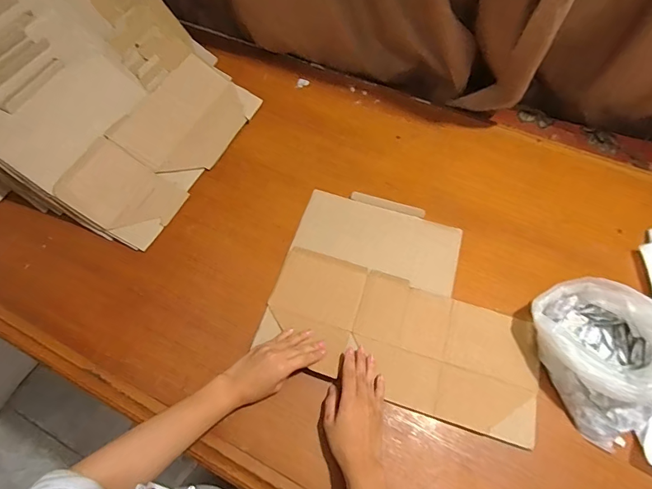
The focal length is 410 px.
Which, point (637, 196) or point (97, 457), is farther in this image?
point (637, 196)

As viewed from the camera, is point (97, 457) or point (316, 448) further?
point (316, 448)

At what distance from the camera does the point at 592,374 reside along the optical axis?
539 mm

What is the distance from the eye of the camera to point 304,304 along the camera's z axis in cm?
64.4

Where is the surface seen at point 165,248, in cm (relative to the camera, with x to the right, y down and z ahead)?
(-27.9, 0.6, 69.5)

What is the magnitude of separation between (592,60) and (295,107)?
0.550 metres

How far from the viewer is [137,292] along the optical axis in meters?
0.652

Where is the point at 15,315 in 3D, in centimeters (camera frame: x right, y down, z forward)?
(-49.3, 11.3, 61.5)

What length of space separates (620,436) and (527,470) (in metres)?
0.135

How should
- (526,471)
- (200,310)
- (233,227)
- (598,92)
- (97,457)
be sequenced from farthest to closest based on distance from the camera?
(598,92)
(233,227)
(200,310)
(526,471)
(97,457)

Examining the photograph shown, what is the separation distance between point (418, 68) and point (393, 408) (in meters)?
0.682

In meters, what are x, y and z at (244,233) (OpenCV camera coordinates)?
(-0.145, -0.020, 0.713)

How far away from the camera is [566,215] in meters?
0.754

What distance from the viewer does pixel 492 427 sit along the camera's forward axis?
0.576 m

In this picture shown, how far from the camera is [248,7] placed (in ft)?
2.859

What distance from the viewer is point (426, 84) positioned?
35.63 inches

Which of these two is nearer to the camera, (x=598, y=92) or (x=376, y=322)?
(x=376, y=322)

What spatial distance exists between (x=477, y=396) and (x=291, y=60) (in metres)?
0.790

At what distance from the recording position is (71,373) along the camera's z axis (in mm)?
578

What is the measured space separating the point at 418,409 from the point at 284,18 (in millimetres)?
813

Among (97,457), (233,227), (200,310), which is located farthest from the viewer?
(233,227)

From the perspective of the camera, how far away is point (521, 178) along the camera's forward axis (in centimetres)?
78.6

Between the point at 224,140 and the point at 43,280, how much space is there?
406 millimetres
